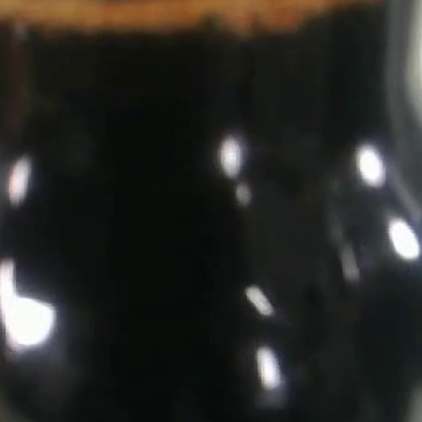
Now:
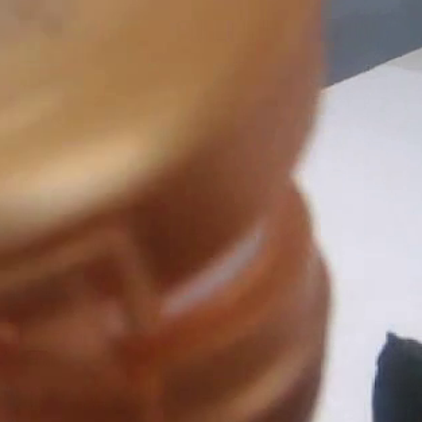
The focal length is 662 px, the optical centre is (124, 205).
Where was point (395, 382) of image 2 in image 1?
on the gripper
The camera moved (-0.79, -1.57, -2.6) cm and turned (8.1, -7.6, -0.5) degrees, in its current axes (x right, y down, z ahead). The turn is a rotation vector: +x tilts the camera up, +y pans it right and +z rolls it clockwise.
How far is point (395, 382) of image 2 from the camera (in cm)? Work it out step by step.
In image 1: it moves with the camera, so can't triangulate
Depth: about 11.2 cm
